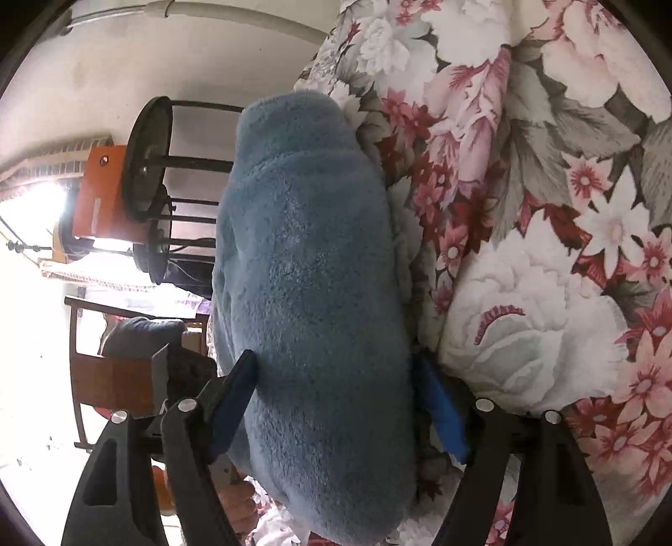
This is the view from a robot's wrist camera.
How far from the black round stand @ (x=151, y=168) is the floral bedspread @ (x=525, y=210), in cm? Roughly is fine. 79 cm.
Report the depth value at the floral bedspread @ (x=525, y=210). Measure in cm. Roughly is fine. 7 cm.
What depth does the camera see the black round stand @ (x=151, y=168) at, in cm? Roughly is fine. 52 cm.
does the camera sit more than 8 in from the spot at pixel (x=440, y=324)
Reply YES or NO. NO.
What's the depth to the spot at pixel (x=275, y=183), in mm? 123 mm.
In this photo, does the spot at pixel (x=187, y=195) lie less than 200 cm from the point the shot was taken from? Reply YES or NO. YES.
